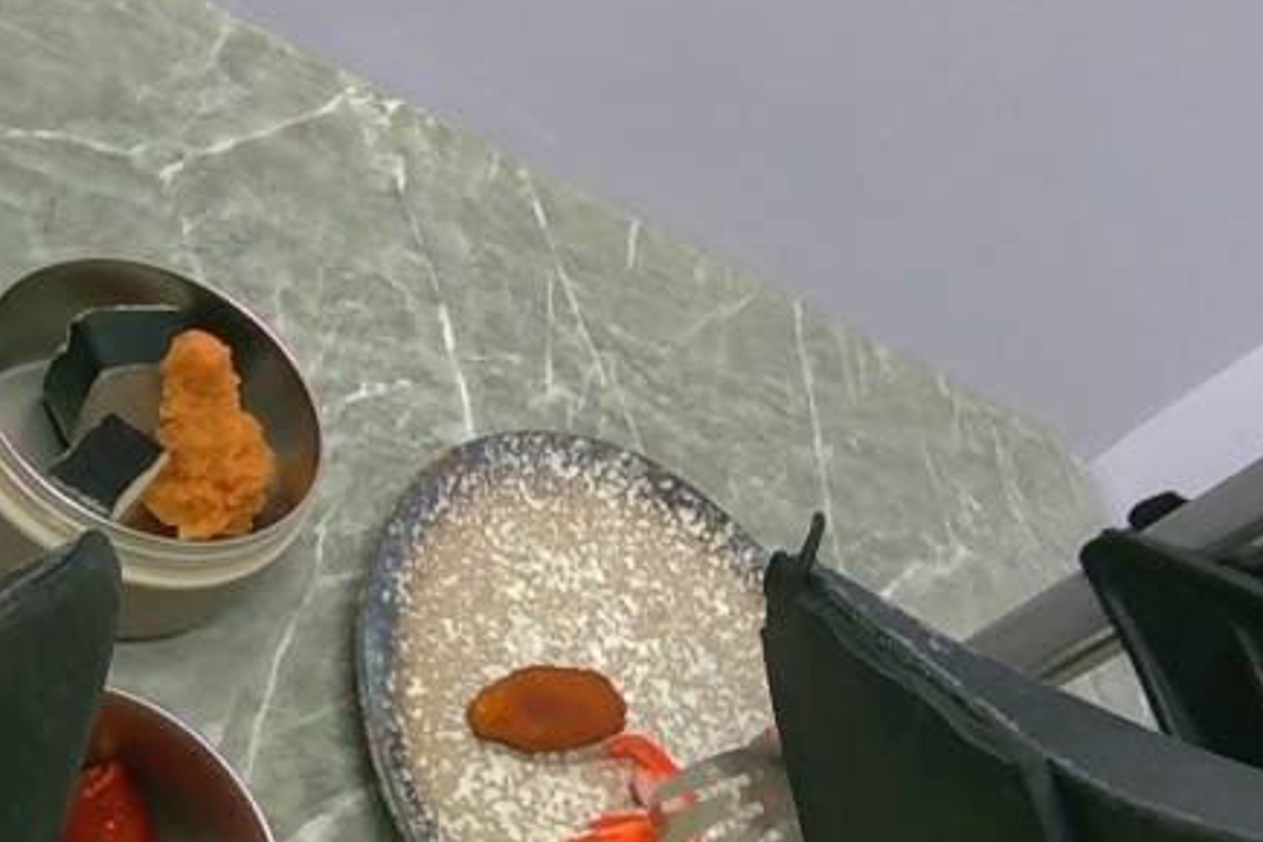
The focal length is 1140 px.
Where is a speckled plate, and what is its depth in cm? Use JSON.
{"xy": [538, 547], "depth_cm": 47.0}
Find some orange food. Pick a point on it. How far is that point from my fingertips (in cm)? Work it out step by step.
Where the fingertips would meet: pixel (435, 573), depth ≈ 14.9 cm
Orange food: pixel (538, 706), depth ≈ 39.6 cm
Ahead = object depth − fingertip depth = 39.6 − 14.9 = 24.7 cm
Right of the fingertips ≈ 2.6 cm
Down from the fingertips ≈ 7.6 cm
Total distance = √(ahead² + right² + down²) = √(24.7² + 2.6² + 7.6²) = 26.0 cm
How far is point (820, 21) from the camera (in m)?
0.657
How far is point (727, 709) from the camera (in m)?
0.477
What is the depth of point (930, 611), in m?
0.649
